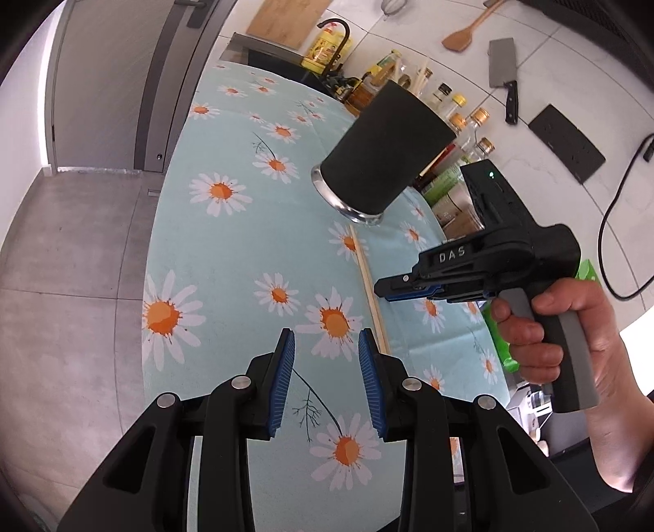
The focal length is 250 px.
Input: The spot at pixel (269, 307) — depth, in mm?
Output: 186
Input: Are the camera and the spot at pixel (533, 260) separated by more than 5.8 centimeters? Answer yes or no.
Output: Yes
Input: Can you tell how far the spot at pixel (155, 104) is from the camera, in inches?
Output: 31.6
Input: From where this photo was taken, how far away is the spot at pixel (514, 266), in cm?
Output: 14.6
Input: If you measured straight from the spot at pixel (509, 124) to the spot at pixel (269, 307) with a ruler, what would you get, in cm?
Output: 60.2
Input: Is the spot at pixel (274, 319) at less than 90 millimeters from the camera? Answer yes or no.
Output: No
